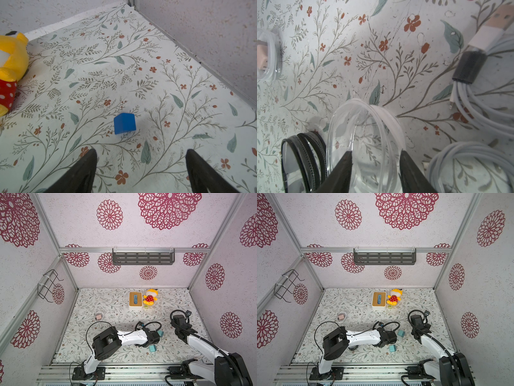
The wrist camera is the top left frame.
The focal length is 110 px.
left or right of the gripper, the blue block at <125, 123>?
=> Left.
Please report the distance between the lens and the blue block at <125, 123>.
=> Roughly 18.8 cm.
